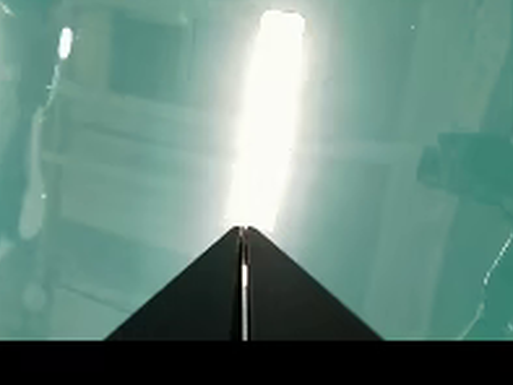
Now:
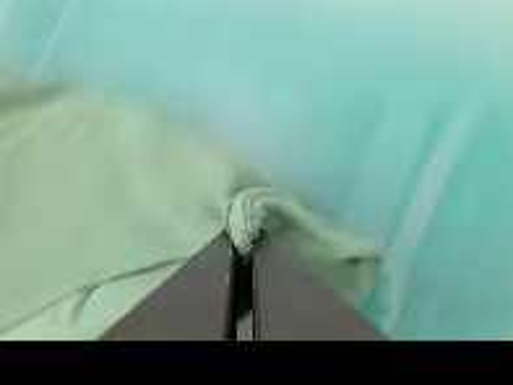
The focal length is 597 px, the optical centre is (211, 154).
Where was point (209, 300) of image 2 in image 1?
on the gripper
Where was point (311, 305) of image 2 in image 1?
on the gripper
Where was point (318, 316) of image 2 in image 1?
on the gripper
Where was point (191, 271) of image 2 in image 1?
on the gripper
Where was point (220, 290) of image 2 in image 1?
on the gripper
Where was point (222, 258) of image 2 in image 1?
on the gripper
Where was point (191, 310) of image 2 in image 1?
on the gripper
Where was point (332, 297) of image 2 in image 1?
on the gripper
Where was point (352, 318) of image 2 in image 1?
on the gripper
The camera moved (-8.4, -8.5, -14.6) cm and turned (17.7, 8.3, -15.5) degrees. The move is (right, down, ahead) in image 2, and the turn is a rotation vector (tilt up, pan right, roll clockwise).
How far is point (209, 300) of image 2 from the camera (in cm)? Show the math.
In image 1: it moves with the camera, so can't triangulate
Estimated depth ≈ 11.9 cm
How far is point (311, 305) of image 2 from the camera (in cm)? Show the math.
In image 1: it moves with the camera, so can't triangulate
Estimated depth ≈ 11.7 cm
